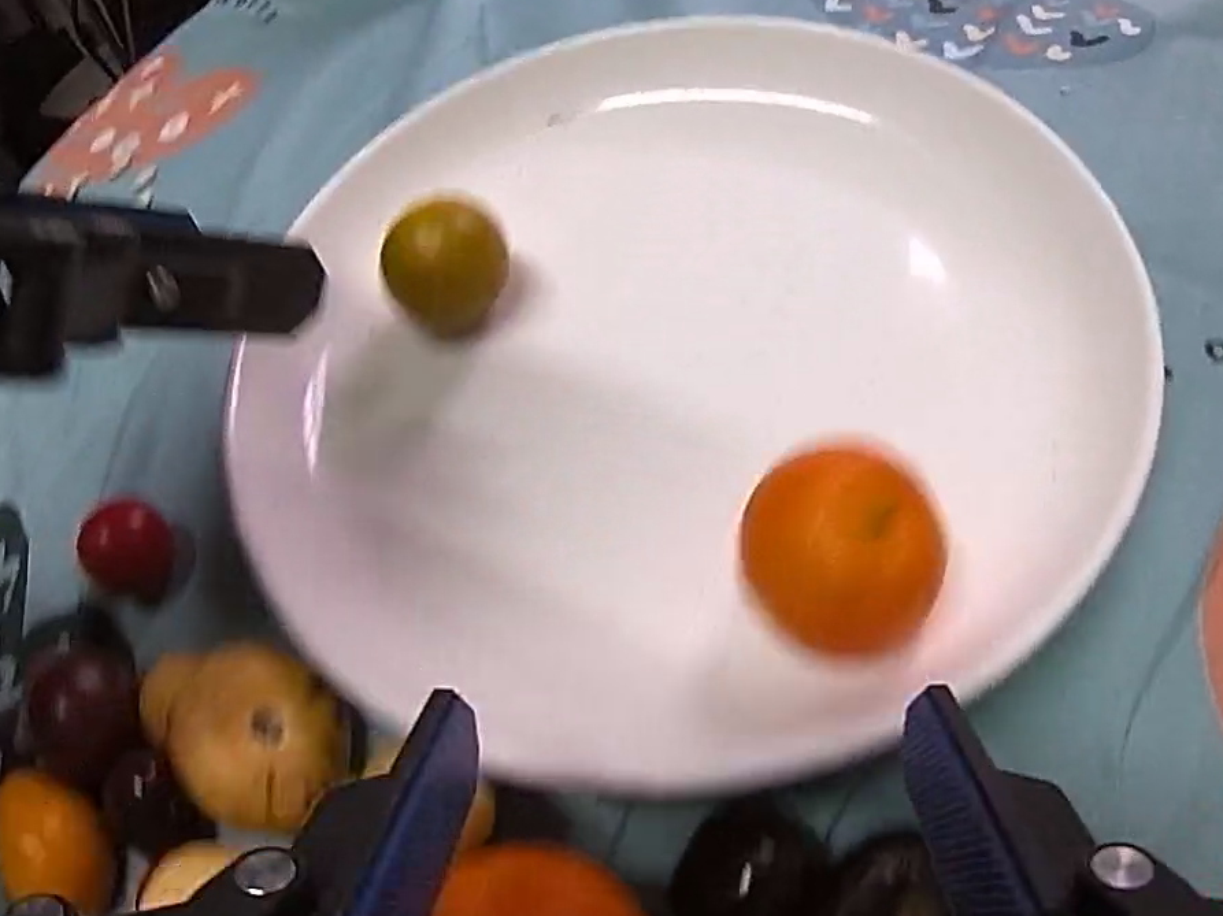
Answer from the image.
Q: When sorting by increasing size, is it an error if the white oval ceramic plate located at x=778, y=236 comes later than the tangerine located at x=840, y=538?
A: no
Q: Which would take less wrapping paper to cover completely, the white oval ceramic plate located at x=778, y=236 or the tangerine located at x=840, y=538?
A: the tangerine
